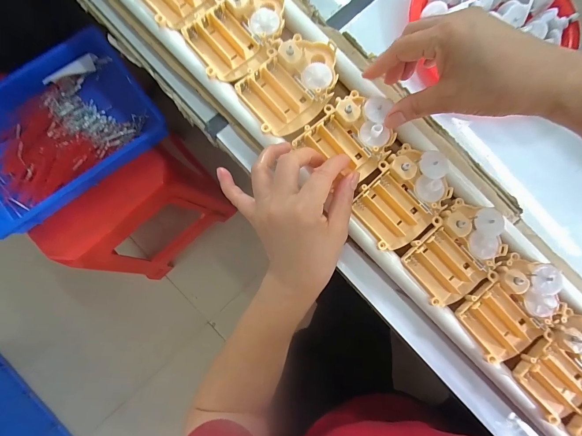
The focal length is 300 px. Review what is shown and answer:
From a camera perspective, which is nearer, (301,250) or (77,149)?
(301,250)

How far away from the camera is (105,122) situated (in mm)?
605

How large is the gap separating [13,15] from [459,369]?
0.89m

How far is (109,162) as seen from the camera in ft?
1.82

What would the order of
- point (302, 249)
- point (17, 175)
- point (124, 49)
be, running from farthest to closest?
point (17, 175)
point (124, 49)
point (302, 249)

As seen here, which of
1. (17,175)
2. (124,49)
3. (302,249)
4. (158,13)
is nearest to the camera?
(302,249)

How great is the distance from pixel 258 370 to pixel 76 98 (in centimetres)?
63.5

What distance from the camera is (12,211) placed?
0.58 metres

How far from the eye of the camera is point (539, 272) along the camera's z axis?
280 millimetres

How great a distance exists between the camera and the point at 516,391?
0.922 feet

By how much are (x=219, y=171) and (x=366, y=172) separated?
138mm

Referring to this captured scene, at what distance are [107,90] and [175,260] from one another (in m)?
0.61

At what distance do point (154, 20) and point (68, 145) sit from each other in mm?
438

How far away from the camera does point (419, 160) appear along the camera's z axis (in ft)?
0.91

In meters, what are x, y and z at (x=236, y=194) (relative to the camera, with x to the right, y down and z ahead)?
(-0.049, -0.021, 0.273)

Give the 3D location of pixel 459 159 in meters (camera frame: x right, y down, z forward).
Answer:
(0.179, -0.063, 0.321)

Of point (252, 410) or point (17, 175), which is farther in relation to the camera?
point (17, 175)

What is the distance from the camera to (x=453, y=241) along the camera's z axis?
28.3 cm

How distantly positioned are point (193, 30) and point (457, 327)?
0.38 meters

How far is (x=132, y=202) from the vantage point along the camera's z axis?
0.62 m

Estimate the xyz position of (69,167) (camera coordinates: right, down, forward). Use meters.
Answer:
(-0.436, -0.099, 0.595)

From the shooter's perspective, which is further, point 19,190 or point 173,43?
point 19,190

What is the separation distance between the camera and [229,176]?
10.73 inches
